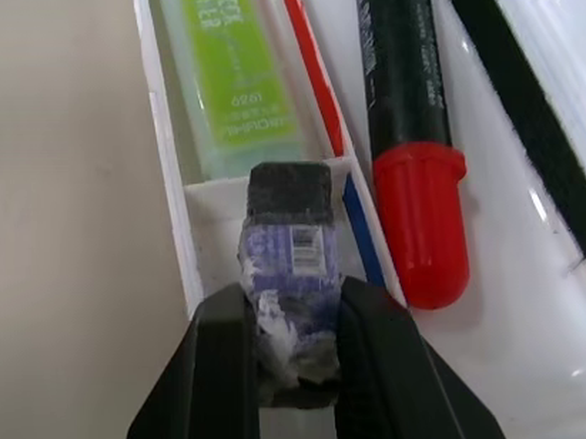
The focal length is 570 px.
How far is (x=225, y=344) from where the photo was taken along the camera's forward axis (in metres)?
0.072

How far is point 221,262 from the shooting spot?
124 mm

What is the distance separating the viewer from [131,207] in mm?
132

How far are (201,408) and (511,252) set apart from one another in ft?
0.299

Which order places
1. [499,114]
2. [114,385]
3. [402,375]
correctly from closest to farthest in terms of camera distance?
1. [402,375]
2. [114,385]
3. [499,114]

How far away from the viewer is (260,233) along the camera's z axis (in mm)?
95

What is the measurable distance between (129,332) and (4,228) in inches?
1.61

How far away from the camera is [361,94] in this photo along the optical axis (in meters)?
0.146

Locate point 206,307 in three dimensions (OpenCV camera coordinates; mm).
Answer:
(-13, 13, 83)

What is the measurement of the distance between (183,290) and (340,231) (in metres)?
0.037

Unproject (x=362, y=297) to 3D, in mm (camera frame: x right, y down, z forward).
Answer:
(10, 12, 85)

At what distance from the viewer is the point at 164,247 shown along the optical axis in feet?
0.420

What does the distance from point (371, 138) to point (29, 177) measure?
8.3cm

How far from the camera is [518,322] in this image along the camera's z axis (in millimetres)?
124

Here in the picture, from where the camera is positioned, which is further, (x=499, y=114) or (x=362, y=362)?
(x=499, y=114)

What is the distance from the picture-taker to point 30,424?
4.23 inches

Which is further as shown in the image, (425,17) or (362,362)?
(425,17)
